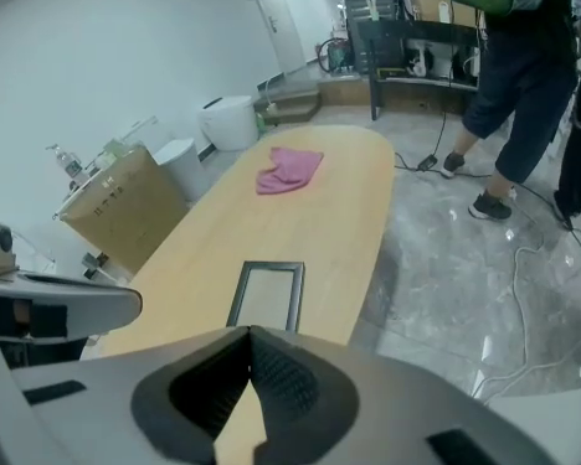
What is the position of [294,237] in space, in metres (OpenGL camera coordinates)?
(0.009, -0.009, -0.360)

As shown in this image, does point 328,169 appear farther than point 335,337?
Yes

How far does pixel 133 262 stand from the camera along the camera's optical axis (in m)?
0.81

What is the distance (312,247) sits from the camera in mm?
339

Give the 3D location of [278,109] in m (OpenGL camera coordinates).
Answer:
(-0.090, 1.477, -2.044)

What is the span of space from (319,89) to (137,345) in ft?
8.72

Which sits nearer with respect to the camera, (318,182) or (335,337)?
(335,337)

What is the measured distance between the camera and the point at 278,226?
0.39 m

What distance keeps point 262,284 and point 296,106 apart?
7.596 ft

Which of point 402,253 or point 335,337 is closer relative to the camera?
point 335,337

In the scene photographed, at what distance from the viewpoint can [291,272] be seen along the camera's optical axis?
309 mm

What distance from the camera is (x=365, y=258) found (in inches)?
12.02

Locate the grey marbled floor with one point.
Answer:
(498, 284)

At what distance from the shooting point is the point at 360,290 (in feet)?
0.90

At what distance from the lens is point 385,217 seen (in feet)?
1.14

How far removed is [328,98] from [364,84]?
0.45 metres

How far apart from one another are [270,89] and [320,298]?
3034 mm

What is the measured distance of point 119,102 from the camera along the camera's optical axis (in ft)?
3.09
